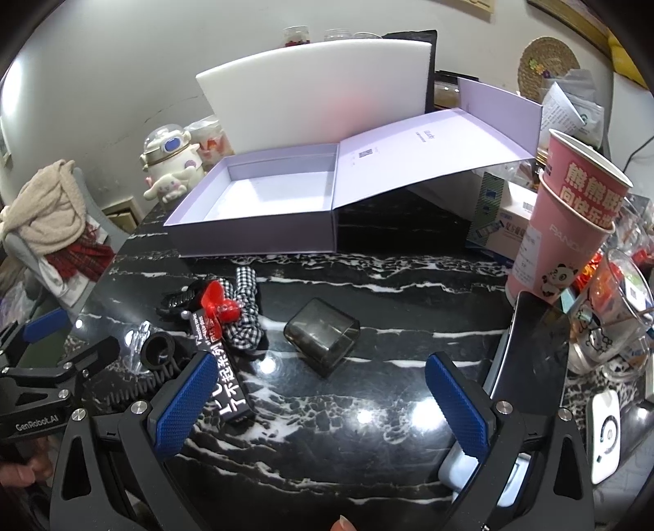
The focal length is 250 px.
- How much distance separates the camera from pixel (462,468) (cm)? Just the number.
= 11.2
- From where this photo was taken, how far away is pixel (424,443) (cm)? Just the number.
= 14.7
- Determine whether pixel (417,146) is positioned at a distance of less than 40cm from the camera.
= yes
- Work out how far pixel (387,400) is from the camera's viewpoint. (Unit: cm) Just the number.
= 17.5
- Give me the direct distance from pixel (419,123) to pixel (387,400). (Unit: cm) Just the number.
= 36.0
